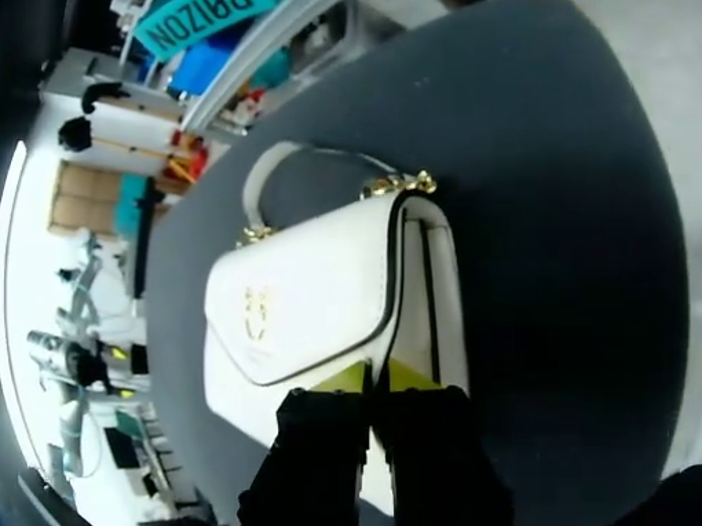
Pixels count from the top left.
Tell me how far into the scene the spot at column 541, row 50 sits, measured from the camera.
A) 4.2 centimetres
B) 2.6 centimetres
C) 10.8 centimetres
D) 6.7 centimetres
C
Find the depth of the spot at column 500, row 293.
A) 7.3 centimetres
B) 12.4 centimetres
B
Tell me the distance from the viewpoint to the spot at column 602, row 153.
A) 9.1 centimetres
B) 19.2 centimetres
A
